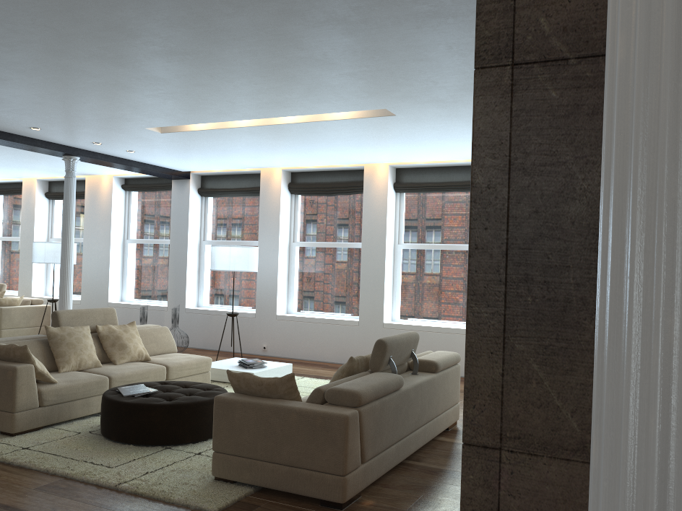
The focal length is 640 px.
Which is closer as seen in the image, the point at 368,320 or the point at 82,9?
the point at 82,9

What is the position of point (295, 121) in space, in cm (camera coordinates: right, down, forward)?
(-48, -143, 685)

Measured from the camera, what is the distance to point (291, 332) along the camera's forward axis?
1009 cm

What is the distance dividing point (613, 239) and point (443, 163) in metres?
8.85

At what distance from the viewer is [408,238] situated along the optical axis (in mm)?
9662

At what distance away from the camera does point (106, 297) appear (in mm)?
11833

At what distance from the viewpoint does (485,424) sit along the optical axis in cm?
168

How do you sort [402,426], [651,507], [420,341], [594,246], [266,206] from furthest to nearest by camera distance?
[266,206] → [420,341] → [402,426] → [594,246] → [651,507]

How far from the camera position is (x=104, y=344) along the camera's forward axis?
6.68m

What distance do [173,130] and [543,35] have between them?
6.51 metres

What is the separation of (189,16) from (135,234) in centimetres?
868

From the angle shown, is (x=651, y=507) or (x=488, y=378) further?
(x=488, y=378)

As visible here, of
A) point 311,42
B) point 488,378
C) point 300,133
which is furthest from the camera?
point 300,133

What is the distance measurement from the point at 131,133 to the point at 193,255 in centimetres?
375

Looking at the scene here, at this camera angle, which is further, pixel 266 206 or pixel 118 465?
pixel 266 206

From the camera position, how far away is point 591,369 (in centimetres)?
157

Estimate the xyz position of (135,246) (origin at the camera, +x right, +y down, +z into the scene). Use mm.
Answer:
(-3837, -168, 12010)

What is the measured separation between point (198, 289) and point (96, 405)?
546 cm

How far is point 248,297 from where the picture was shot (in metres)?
10.9

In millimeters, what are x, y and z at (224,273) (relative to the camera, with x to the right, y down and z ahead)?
(-2016, 319, 11095)

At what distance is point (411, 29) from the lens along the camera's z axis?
4044 mm

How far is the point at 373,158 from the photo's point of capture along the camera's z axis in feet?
29.2

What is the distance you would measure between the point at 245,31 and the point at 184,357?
4.20 metres
